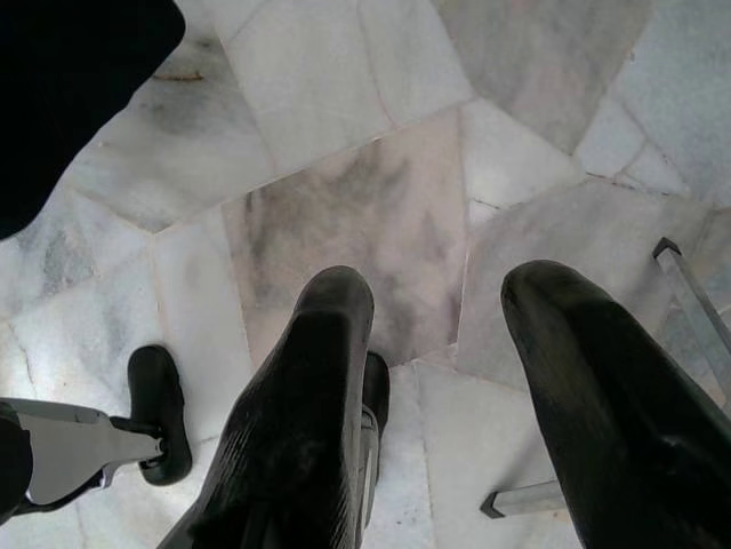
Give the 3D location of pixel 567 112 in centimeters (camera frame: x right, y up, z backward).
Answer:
(26.9, 20.7, -61.8)

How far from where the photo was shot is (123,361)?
0.632 m

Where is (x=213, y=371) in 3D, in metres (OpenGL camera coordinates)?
(-0.211, -0.142, -0.627)

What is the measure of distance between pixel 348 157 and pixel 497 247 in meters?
0.234

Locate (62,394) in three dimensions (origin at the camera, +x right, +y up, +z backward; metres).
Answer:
(-0.425, -0.177, -0.635)

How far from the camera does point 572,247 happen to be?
611 millimetres

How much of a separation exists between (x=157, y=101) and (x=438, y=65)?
39.0 cm

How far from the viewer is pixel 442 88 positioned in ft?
2.044

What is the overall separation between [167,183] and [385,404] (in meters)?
0.419

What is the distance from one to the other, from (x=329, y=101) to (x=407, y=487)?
0.532 m

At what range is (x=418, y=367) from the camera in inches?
24.19

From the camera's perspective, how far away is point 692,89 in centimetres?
61.5

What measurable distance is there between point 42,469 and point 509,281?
0.423 m

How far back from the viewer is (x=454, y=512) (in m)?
0.611

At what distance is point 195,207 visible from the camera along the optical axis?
0.631m

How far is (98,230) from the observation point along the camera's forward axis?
0.634 m

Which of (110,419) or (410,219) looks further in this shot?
(410,219)

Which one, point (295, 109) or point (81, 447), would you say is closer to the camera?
point (81, 447)

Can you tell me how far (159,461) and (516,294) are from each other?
24.55 inches

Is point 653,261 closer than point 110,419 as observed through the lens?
No

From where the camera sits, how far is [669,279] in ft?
1.946
